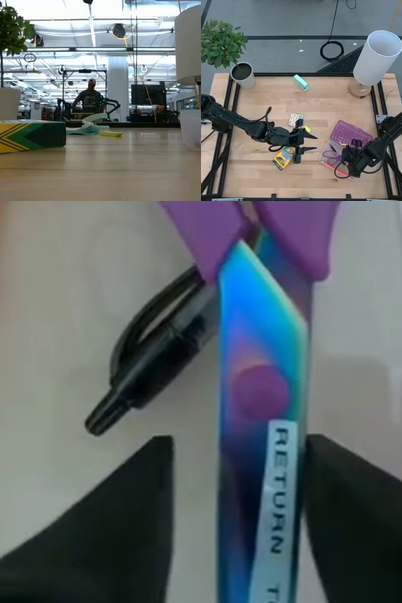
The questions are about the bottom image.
Q: Pixel (246,286) or the black pen located at (163,356): which one is nearer the camera?
A: pixel (246,286)
Q: Guess how far pixel (360,568) is from the lens. Answer in metres. A rough figure will do. Leave out the unit.
A: 0.08
Q: Give me the depth of pixel (249,499). Answer in metres. A rough figure will do. Leave out the unit.
A: 0.10
Q: Give me the depth of pixel (205,378). Answer in metres. A rough figure will do. Leave out the unit.
A: 0.13
Q: how about pixel (251,311), is it farther than 0.05 meters from the camera
(yes/no)
A: Yes.
Q: What's the range from the camera to pixel (55,409), in metres? A rough figure will do. Leave out the unit.
A: 0.13
Q: Is pixel (80,443) less than 0.062 meters from the camera? (yes/no)
A: No.
